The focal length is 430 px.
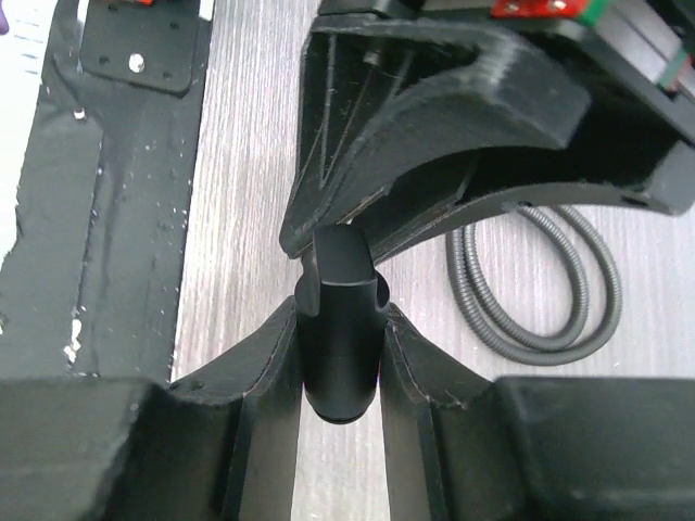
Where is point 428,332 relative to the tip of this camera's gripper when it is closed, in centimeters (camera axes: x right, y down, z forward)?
(7.0, 4.4, 21.3)

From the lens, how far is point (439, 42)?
7.2cm

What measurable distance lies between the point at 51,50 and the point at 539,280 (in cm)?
44.0

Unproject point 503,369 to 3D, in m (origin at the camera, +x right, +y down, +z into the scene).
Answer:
(0.141, 0.100, 0.386)

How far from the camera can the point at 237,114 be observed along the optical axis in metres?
0.326

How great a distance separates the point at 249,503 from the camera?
0.071 m

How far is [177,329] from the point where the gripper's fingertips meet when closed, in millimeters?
184

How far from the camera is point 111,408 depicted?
0.033m

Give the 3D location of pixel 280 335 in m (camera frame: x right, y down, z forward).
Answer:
(-0.017, 0.019, 0.105)

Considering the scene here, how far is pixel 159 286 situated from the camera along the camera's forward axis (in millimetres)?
289

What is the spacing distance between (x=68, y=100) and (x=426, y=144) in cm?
28.8

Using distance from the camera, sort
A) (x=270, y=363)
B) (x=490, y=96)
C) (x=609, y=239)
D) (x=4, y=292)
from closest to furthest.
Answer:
1. (x=490, y=96)
2. (x=270, y=363)
3. (x=4, y=292)
4. (x=609, y=239)

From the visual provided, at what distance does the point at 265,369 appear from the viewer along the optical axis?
8.4 cm

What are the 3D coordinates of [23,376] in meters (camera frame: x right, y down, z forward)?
(-0.196, 0.070, 0.253)

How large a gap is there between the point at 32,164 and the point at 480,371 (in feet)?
1.226

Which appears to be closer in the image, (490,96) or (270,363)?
(490,96)

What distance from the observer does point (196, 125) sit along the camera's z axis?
1.026ft

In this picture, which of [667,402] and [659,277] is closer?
[667,402]

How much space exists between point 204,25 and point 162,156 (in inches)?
4.42

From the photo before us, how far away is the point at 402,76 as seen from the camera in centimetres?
10.5

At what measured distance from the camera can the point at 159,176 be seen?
0.977 feet

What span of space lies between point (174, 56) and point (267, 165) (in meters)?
0.102

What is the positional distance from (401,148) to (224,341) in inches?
9.44

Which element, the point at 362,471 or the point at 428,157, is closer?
the point at 428,157

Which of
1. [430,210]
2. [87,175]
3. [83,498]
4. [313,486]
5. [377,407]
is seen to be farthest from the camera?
[377,407]

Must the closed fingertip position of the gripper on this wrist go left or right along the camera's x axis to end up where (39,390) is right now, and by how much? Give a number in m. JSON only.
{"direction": "left", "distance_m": 0.022}

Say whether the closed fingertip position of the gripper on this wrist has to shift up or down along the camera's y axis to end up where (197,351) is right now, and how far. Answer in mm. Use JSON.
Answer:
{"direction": "down", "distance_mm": 45}
